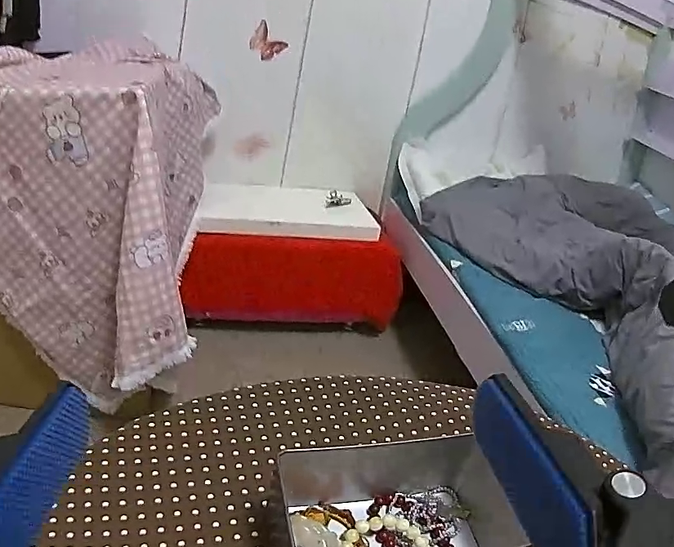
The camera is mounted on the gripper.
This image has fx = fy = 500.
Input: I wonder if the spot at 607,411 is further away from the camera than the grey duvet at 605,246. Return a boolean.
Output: False
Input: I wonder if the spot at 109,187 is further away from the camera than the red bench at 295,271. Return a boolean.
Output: False
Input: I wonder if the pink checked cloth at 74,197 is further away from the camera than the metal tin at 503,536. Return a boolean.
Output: True
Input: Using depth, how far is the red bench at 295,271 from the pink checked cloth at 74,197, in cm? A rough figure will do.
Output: 76 centimeters.
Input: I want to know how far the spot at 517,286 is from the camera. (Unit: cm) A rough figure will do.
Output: 128 centimeters.
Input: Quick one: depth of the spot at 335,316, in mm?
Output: 1627 millimeters.
